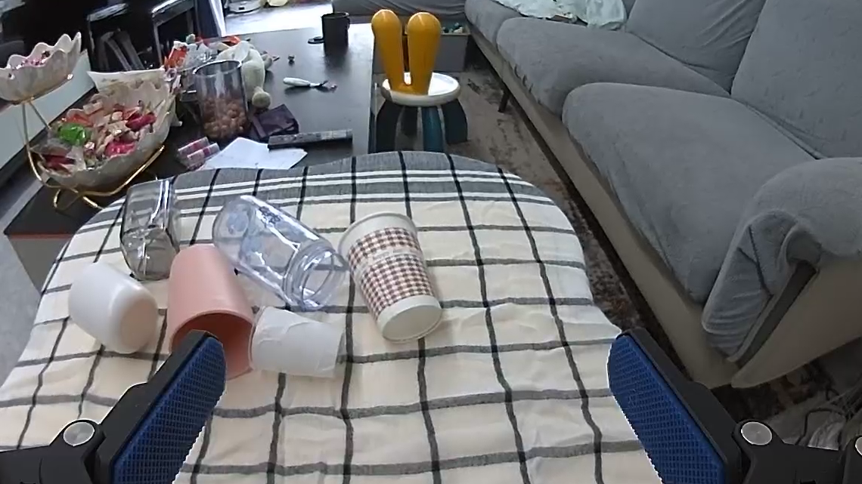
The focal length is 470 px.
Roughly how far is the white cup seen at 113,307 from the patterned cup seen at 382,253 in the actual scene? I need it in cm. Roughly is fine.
23 centimeters
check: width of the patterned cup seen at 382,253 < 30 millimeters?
Nope
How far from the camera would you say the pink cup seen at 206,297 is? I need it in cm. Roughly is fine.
32 centimeters
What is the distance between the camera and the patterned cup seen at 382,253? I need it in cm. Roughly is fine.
37 centimeters
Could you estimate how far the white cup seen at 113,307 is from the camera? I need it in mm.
317 millimeters
